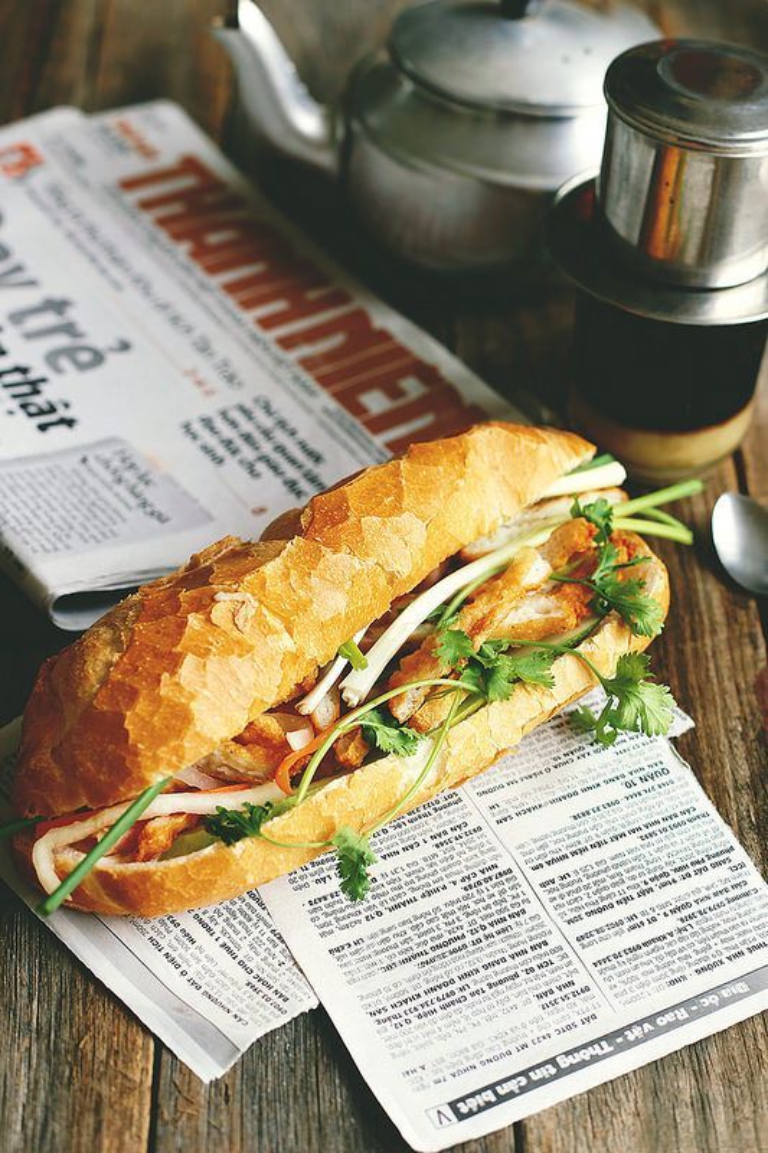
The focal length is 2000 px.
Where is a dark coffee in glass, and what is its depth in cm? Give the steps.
Position in the image: (662, 388)
Opposite edges: (572, 365), (751, 410)
Span in pixels = √((751 - 572)² + (410 - 365)²) = 185 px
Actual span ≈ 6.9 cm
Depth = focal length · actual span / span in pixels = 2000 · 6.9 / 185 = 74.6 cm
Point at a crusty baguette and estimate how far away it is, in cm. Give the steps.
Position in the image: (350, 790)
Opposite edges: (97, 911), (667, 606)
Span in pixels = √((667 - 97)² + (911 - 606)²) = 646 px
Actual span ≈ 19.9 cm
Depth = focal length · actual span / span in pixels = 2000 · 19.9 / 646 = 61.6 cm
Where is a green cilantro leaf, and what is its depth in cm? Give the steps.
Position in the image: (628, 704)
Opposite edges: (579, 731), (664, 685)
Span in pixels = √((664 - 579)² + (731 - 685)²) = 97 px
Actual span ≈ 3.1 cm
Depth = focal length · actual span / span in pixels = 2000 · 3.1 / 97 = 63.9 cm
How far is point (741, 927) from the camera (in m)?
0.625
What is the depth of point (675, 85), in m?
0.689
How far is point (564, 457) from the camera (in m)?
0.692
